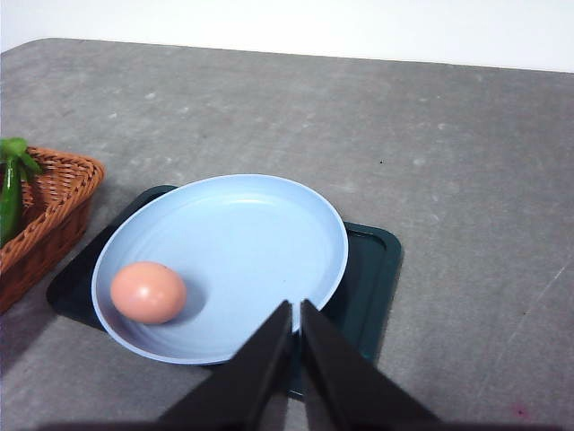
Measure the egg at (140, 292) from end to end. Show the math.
Actual span ≈ 5.2 cm
Edges: (110, 292), (186, 292)
Span in pixels = 186 - 110 = 76 px
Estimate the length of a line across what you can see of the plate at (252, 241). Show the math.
Actual span ≈ 19.6 cm
Edges: (98, 319), (338, 214)
Span in pixels = √((338 - 98)² + (319 - 214)²) = 262 px
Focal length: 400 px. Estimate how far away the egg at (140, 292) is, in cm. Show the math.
Depth = focal length × actual span / span in pixels = 400 × 5.2 / 76 = 27.4 cm
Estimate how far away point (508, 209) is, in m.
0.386
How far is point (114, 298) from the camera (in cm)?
28.8
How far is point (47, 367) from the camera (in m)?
0.291
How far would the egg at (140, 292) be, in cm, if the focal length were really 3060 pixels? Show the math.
Depth = focal length × actual span / span in pixels = 3060 × 5.2 / 76 = 209.4 cm
